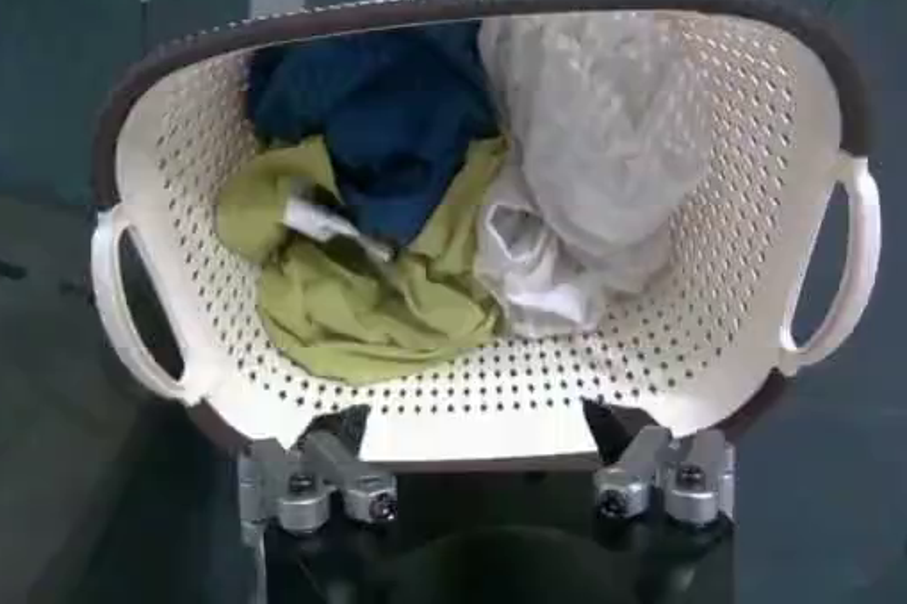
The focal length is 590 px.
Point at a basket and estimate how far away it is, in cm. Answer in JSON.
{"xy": [681, 355], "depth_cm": 44.5}
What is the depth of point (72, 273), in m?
0.520
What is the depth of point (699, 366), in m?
0.429
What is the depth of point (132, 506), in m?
0.415
